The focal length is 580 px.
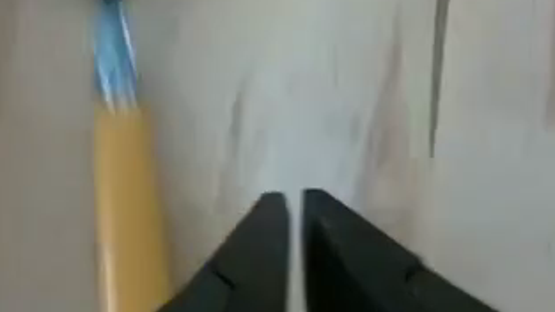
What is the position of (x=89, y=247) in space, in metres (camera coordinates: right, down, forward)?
(-0.047, 0.023, 0.144)

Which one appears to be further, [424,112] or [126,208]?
[424,112]

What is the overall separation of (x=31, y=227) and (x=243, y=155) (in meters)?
0.057

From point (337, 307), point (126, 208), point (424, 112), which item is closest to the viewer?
point (337, 307)

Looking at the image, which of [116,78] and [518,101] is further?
[518,101]

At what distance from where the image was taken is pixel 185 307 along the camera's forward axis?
0.064 metres

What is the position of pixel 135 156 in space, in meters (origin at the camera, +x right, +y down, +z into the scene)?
(-0.035, 0.000, 0.141)

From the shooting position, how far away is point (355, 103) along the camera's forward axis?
15.8 centimetres

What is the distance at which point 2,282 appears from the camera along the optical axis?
14.0 cm

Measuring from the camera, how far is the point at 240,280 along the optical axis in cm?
7.1

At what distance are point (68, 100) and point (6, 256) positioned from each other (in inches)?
1.64

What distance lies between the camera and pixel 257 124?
0.501ft

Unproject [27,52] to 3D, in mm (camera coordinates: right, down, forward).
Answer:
(-65, -27, 143)

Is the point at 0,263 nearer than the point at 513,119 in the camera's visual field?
Yes

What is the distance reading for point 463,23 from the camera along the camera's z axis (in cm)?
16.4

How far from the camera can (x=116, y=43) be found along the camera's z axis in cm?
14.5

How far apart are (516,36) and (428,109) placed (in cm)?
3.5

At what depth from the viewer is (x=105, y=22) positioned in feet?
0.475

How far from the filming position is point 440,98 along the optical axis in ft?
0.531

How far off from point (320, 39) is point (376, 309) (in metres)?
0.104

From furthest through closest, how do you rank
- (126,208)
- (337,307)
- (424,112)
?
1. (424,112)
2. (126,208)
3. (337,307)
